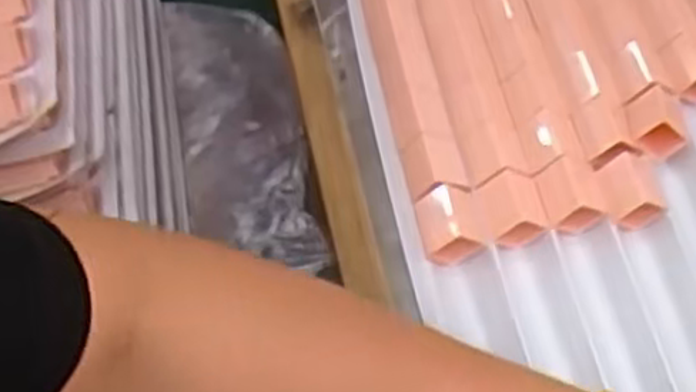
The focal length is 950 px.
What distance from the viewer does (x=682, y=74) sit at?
0.494 m

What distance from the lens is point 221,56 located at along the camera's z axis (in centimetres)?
79.8

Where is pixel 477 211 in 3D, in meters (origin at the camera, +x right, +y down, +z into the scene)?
(0.066, 0.008, 0.478)

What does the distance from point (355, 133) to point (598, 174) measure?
0.136 meters

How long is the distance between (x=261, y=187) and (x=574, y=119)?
0.917ft

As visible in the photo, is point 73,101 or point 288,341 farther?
point 73,101

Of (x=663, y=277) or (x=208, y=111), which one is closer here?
(x=663, y=277)

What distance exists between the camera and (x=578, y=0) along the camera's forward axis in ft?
1.724

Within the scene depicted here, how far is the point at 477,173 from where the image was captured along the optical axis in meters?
0.467

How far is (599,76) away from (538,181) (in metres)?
0.072

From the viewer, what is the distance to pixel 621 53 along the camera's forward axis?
49.4 centimetres

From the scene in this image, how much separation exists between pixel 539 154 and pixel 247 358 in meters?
0.195

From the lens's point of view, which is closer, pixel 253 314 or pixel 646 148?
pixel 253 314

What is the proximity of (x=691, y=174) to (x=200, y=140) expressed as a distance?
405 mm

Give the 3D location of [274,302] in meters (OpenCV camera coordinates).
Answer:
(-0.025, 0.037, 0.350)

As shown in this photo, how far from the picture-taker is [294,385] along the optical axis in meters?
0.341

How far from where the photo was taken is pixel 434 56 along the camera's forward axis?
50.3cm

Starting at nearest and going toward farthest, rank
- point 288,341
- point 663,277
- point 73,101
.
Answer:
1. point 288,341
2. point 663,277
3. point 73,101

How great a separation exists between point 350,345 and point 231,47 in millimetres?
519

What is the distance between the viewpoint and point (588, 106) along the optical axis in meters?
0.482

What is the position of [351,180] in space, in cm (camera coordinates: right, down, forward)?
(0.3, -0.8, 46.1)

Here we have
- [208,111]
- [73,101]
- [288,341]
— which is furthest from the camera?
[208,111]

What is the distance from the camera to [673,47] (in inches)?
19.74
